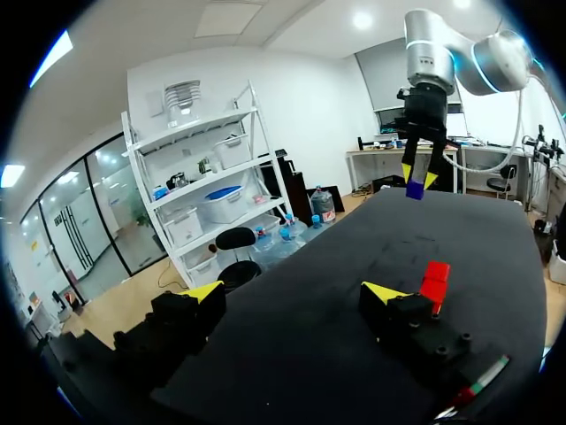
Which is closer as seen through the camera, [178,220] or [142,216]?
[178,220]

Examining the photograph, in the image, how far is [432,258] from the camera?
0.316 m

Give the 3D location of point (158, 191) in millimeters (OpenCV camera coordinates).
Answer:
(-919, -171, 1046)

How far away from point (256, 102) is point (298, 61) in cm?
129.4

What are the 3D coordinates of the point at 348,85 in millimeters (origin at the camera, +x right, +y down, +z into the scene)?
(904, -2086, 2335)

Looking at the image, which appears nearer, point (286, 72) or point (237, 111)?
point (237, 111)

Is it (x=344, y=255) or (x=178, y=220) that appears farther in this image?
(x=178, y=220)

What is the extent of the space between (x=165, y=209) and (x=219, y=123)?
0.913 m

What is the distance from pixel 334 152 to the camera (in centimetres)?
247.5

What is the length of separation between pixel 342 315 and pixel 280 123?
2.086 meters

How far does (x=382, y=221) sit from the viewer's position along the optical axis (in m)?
0.533

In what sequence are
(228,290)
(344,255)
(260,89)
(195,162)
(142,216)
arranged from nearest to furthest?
(344,255), (228,290), (195,162), (260,89), (142,216)

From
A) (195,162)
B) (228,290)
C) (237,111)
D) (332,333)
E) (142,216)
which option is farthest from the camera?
(142,216)

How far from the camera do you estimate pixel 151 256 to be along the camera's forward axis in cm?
232.8

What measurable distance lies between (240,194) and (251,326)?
1.233 meters

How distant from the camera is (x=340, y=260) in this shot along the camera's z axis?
42.8 cm

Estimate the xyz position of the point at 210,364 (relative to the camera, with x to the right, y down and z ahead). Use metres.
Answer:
(-0.143, 0.260, 0.226)

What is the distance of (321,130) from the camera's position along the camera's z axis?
2.274 m

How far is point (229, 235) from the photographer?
119.8cm

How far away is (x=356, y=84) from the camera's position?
2.420m

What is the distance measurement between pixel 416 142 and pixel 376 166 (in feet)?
9.951

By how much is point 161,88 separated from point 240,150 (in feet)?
3.628

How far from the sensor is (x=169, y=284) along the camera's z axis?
1727 mm
